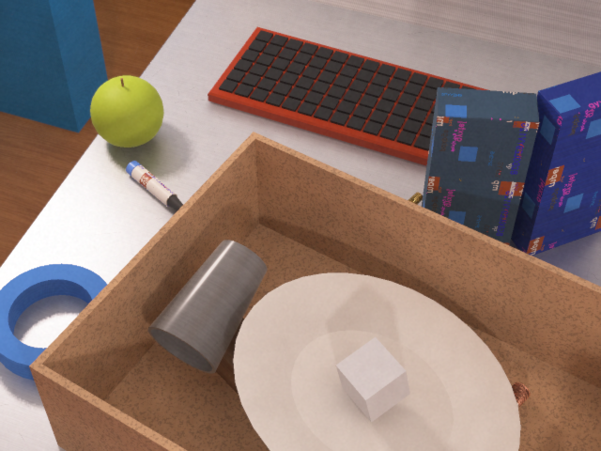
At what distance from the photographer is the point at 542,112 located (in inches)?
34.05

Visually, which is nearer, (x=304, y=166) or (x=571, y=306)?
(x=571, y=306)

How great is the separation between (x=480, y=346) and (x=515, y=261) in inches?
3.28

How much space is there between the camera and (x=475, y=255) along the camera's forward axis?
0.851 m

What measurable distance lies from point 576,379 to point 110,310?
407mm

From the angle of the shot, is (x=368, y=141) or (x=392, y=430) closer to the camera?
(x=392, y=430)

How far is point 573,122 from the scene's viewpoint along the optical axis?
84.8 cm

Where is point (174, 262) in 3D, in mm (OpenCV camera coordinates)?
(-110, 32, 875)

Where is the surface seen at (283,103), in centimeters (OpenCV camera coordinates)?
(-1.9, -13.3, 109.7)

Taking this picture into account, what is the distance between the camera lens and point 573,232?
978mm

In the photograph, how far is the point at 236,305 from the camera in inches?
32.57

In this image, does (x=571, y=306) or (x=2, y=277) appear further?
(x=2, y=277)

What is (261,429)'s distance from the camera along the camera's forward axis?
73.3 cm

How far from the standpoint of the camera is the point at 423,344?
2.825 feet

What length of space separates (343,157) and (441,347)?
0.282 meters

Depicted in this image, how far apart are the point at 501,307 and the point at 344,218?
0.162 metres

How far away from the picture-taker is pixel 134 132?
103.5 cm
